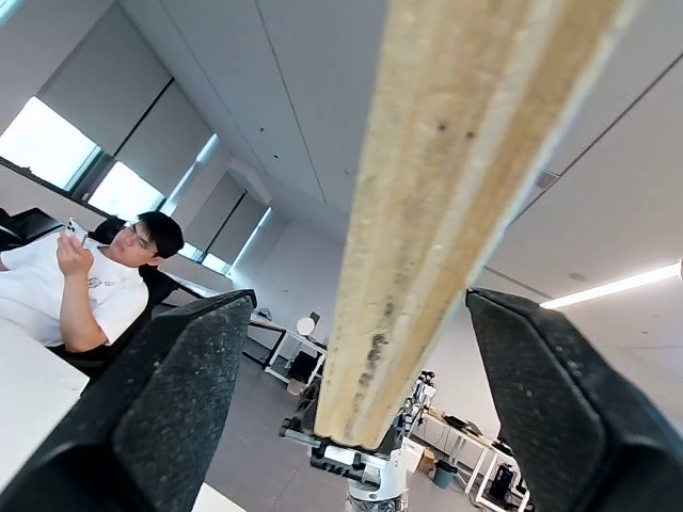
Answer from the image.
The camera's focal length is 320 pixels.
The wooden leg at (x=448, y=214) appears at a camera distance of 83 millimetres.
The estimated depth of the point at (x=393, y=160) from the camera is 77 millimetres.
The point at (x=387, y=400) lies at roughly 146 millimetres from the camera.
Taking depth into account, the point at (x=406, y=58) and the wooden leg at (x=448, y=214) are 36 millimetres apart.
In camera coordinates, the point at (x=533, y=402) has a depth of 65 millimetres.
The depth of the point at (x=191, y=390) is 66 millimetres.
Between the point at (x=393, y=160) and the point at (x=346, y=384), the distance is 101 millimetres.
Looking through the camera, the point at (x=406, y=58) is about 65 millimetres away.
